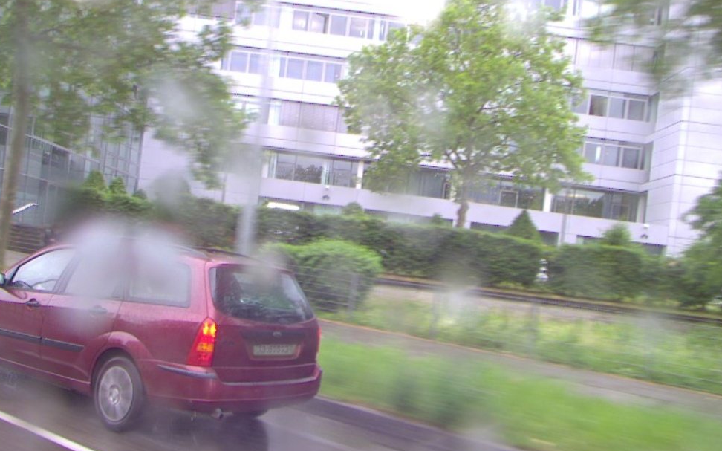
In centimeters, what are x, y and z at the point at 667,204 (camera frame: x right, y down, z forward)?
(2180, -137, 5273)

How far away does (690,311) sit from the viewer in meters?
26.7

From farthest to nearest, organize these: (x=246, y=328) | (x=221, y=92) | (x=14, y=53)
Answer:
(x=14, y=53) > (x=221, y=92) > (x=246, y=328)

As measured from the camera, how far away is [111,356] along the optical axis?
19.1ft

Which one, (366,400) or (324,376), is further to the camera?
(366,400)

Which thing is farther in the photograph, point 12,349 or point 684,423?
point 684,423

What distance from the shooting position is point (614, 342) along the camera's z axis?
17.9m

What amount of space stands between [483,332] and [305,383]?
12067 millimetres

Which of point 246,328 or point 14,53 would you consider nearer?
point 246,328

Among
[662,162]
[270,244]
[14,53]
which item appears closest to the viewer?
[14,53]

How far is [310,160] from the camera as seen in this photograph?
5970 cm

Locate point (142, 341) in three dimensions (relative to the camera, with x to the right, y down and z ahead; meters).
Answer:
(-1.71, 0.87, 5.66)

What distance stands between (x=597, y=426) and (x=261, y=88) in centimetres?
600

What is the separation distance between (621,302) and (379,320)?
38.5 feet

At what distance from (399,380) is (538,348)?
33.9ft

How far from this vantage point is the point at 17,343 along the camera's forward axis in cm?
661

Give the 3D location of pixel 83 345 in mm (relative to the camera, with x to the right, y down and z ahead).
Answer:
(-2334, 974, 6071)

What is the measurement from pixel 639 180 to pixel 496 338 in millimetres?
45260

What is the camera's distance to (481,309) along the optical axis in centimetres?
2027

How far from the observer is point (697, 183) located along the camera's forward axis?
171ft

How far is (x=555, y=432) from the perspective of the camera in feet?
24.7

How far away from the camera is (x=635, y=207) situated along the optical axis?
6203cm

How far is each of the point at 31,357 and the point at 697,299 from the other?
2528cm
